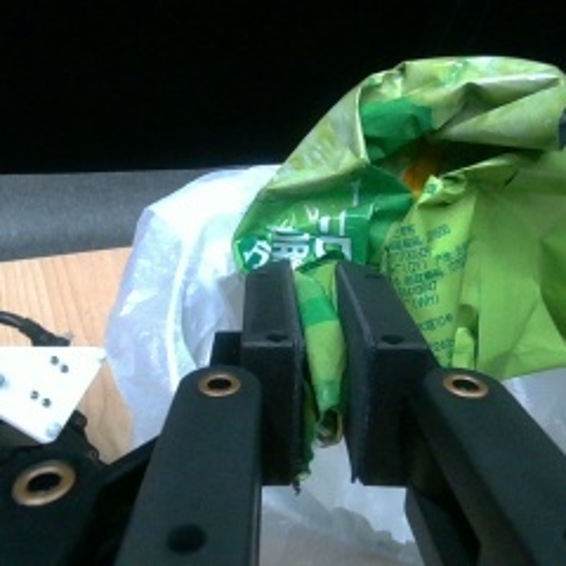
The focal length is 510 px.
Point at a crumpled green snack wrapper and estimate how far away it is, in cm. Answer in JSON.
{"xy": [491, 222], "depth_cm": 11.4}
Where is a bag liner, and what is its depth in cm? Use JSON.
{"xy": [175, 293], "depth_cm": 17.3}
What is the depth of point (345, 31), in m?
1.230
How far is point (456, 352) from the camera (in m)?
0.114
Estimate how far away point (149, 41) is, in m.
1.124
